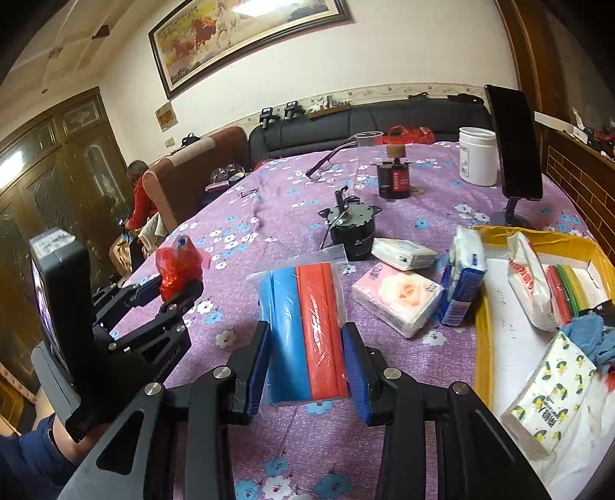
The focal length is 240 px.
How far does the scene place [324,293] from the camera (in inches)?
5.04

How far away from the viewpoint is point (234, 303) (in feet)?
0.932

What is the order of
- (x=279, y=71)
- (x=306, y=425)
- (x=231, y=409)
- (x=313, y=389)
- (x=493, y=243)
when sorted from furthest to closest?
(x=279, y=71) → (x=493, y=243) → (x=306, y=425) → (x=313, y=389) → (x=231, y=409)

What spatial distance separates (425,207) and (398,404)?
347 mm

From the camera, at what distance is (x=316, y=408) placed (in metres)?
0.164

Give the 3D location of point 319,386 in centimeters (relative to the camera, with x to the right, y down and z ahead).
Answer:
(0.7, 5.6, 10.0)

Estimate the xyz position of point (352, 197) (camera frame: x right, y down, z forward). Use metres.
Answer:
(0.064, -0.090, 0.296)

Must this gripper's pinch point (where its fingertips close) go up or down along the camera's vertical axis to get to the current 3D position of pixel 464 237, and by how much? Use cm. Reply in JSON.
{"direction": "up", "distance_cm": 6.0}

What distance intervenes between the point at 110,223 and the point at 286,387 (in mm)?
3494

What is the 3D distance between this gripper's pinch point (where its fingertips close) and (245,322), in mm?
144

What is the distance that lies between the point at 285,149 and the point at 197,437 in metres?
1.750

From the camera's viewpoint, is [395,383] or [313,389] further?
[313,389]

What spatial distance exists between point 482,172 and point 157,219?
5.664ft

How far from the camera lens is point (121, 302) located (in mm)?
165

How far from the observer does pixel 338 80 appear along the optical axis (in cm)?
132.2

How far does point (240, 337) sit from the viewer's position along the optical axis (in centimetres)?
23.9

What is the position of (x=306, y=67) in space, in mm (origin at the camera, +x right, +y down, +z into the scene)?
(23, -1482, 1307)

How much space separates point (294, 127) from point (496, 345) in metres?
1.698

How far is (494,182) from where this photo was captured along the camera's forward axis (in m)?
0.333

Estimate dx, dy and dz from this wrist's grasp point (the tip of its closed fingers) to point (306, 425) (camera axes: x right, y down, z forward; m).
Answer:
(0.001, 0.087, 0.025)

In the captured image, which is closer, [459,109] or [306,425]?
[306,425]

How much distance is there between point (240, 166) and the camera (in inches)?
67.78

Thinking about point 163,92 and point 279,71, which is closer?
point 279,71

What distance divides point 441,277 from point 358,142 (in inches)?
17.90

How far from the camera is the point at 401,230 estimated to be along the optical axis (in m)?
0.308

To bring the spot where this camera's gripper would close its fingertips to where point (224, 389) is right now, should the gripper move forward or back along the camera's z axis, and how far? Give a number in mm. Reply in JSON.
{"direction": "back", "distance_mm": 61}

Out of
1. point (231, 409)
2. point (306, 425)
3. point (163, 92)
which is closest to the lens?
point (231, 409)
